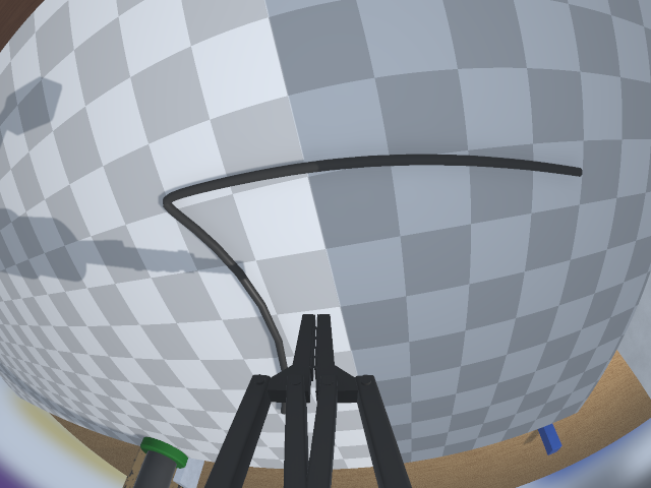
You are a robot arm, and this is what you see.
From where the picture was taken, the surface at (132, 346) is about 24.8 cm away.
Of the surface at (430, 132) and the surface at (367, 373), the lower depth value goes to the surface at (430, 132).
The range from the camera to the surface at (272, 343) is 22.5 cm.
